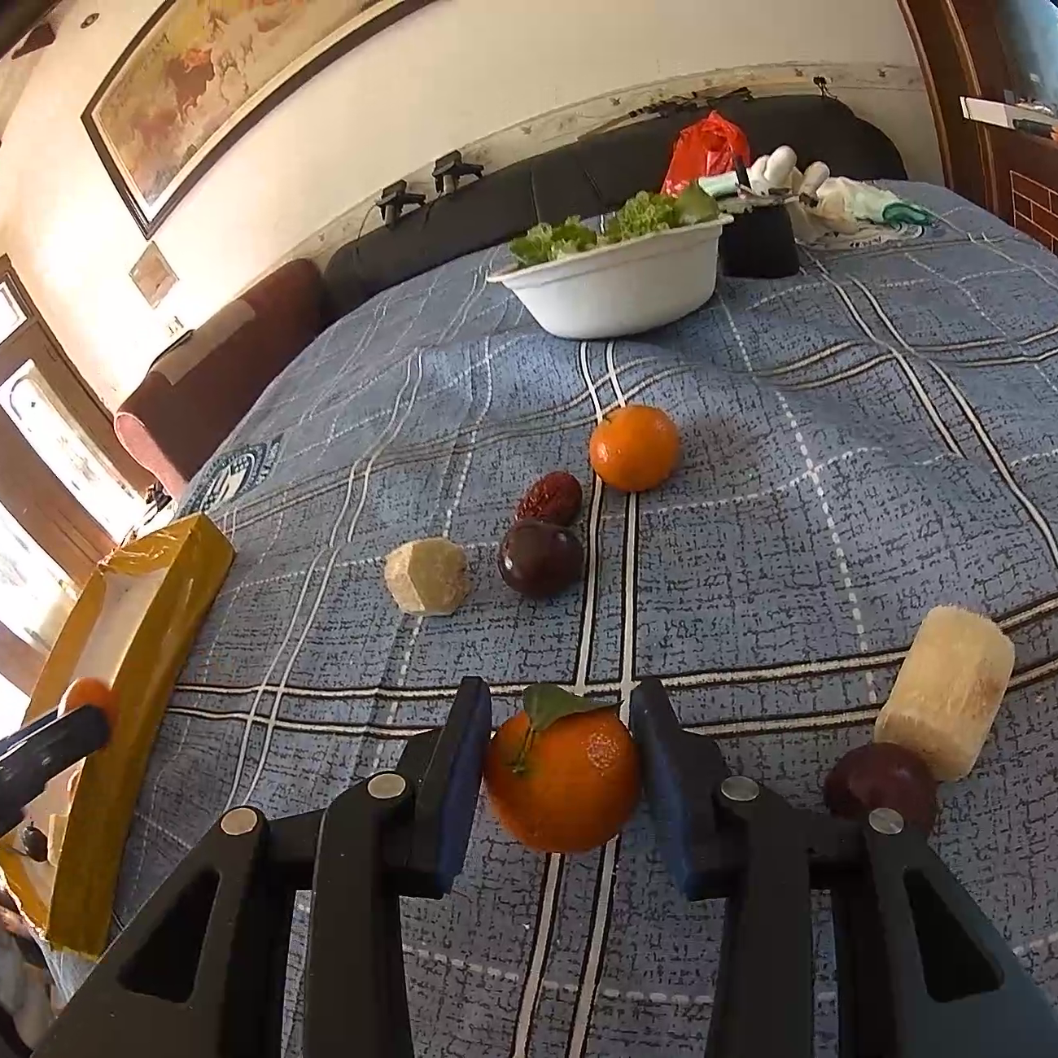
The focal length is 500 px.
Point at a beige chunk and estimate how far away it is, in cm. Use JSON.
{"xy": [428, 577], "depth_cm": 18.0}
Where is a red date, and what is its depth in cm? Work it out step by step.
Position in the image: (550, 497)
Edges: (524, 493), (582, 501)
Span in pixels = √((582 − 524)² + (501 − 493)²) = 59 px
True span ≈ 2.2 cm
Depth = focal length × true span / span in pixels = 500 × 2.2 / 59 = 18.6 cm
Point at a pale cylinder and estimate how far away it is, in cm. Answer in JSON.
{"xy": [947, 705], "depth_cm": 7.8}
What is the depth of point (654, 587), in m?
0.16
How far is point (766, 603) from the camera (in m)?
0.14
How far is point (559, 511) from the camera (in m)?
0.19
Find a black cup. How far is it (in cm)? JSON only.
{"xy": [760, 241], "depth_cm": 25.3}
